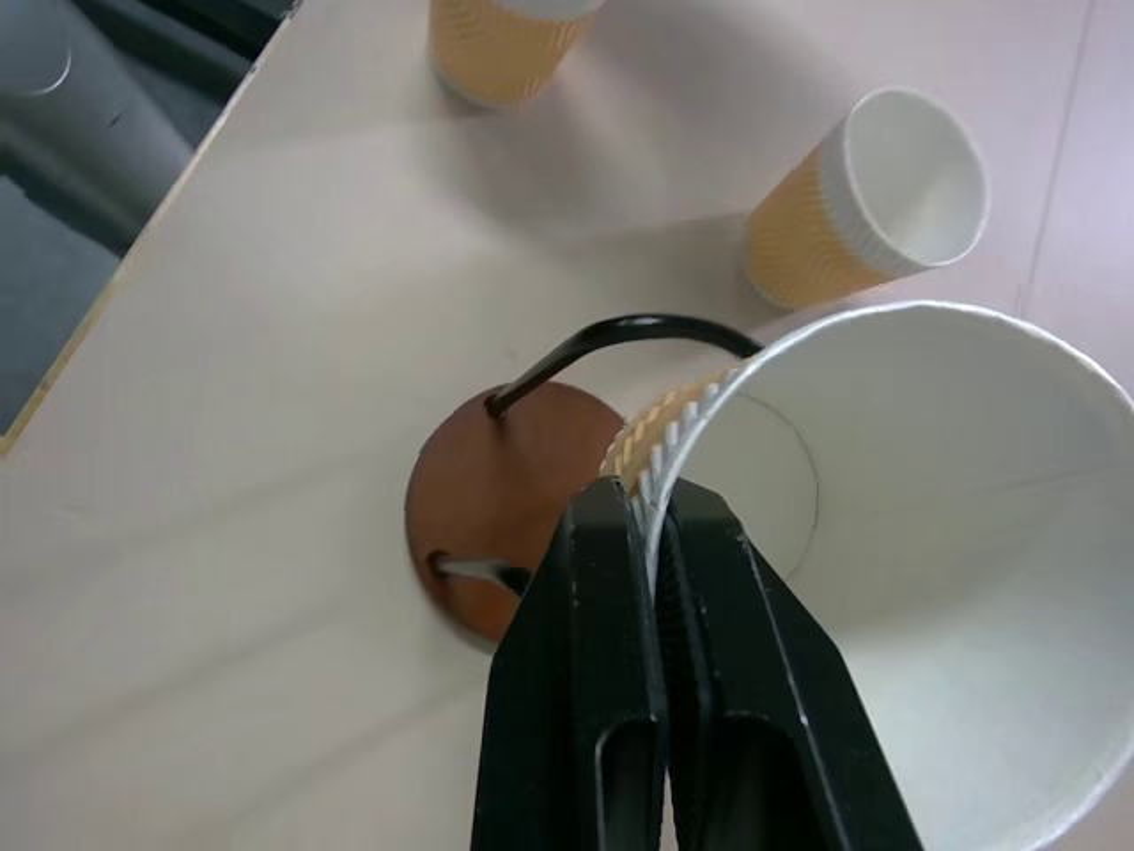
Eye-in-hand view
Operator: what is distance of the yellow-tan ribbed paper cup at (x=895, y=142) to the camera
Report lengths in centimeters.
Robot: 29.0 cm.
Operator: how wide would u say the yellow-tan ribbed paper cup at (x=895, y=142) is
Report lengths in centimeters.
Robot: 6.6 cm.
